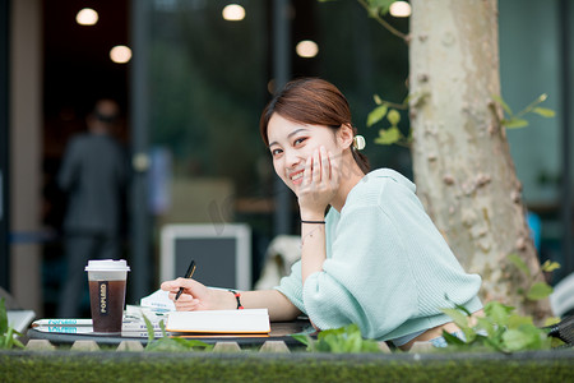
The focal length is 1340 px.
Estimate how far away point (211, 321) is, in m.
2.542
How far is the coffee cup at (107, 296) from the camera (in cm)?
262.6
